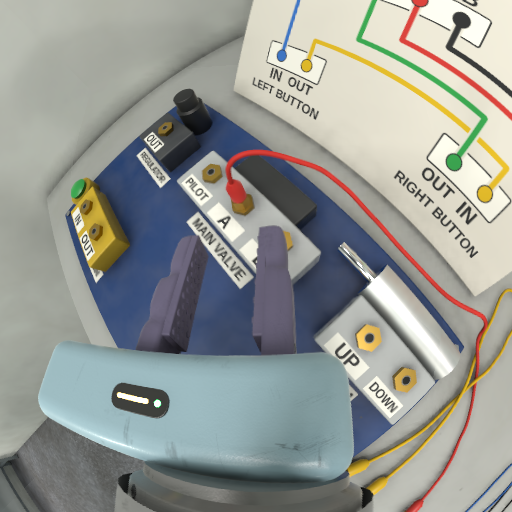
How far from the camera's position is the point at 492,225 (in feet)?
0.48

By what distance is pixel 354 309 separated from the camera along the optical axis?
177 mm

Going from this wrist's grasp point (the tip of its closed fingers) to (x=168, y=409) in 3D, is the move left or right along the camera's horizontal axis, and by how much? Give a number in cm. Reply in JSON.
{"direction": "left", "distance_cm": 2.3}

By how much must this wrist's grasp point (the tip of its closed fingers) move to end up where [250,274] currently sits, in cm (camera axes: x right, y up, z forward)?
(-0.7, -2.6, 11.3)

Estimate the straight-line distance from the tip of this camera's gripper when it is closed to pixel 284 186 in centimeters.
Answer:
12.0

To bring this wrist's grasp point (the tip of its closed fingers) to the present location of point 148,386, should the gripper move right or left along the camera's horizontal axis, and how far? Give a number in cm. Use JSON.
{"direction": "left", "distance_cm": 3.0}

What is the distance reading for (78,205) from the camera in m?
0.27

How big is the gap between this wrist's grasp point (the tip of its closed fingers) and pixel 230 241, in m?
0.10

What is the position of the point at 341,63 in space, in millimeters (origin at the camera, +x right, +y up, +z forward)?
(87, 196, 183)

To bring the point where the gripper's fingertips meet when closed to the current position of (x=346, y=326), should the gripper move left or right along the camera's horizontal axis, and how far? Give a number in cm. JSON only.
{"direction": "right", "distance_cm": 6.8}

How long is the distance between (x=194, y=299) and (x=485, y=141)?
246 mm

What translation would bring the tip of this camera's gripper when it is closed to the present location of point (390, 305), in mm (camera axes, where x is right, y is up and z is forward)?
(103, -47, 50)

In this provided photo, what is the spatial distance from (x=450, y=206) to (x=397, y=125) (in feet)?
0.30

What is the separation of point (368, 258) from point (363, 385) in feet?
0.38

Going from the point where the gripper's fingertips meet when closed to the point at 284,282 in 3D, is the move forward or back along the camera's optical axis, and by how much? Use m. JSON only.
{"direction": "back", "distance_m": 0.032}

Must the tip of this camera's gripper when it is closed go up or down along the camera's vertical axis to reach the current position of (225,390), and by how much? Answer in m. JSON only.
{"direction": "down", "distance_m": 0.039}

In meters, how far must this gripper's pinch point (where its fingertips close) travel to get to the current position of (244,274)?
0.12

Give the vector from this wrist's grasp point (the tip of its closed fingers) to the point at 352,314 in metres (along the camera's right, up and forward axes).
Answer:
(0.073, -0.054, 0.058)

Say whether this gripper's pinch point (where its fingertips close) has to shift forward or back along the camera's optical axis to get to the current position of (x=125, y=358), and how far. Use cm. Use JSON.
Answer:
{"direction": "back", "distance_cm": 5.8}

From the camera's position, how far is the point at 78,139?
0.34m
